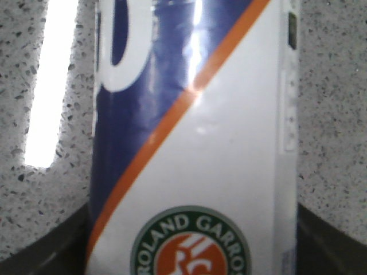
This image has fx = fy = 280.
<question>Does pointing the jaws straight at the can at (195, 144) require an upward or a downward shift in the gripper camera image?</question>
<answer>up</answer>
